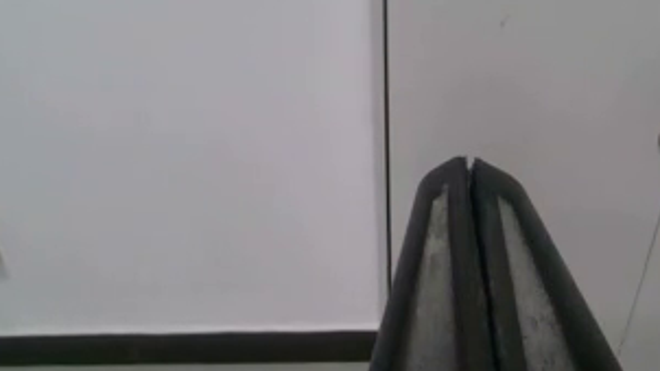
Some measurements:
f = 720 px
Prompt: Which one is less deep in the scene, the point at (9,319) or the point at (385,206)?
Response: The point at (385,206)

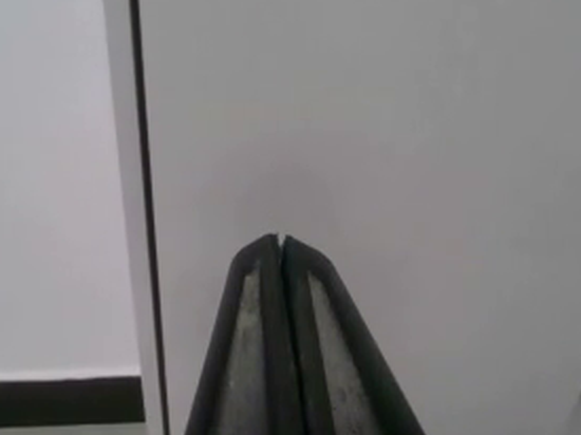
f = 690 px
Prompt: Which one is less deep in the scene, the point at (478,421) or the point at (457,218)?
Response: The point at (457,218)

